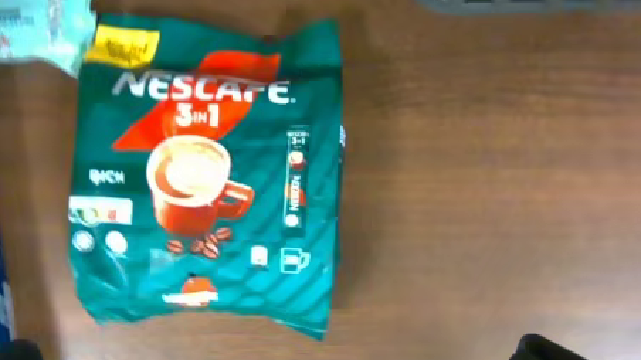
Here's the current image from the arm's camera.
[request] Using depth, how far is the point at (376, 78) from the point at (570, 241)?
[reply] around 20.3 cm
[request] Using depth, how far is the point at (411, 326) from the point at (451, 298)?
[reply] around 3.9 cm
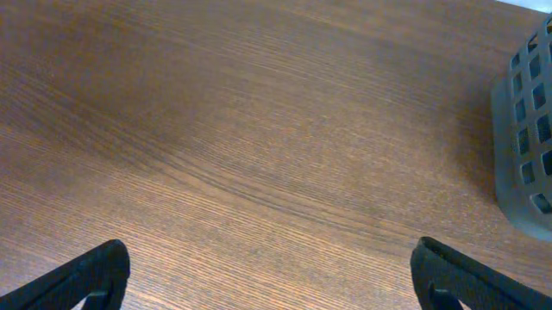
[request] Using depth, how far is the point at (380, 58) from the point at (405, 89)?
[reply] around 5.3 cm
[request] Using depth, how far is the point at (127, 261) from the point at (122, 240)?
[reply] around 18.3 cm
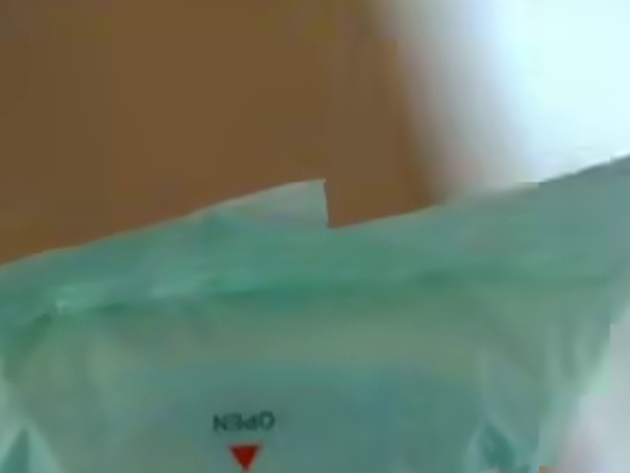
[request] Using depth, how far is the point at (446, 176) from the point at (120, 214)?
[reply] around 13.8 cm
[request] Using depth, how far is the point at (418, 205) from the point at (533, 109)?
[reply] around 5.7 cm
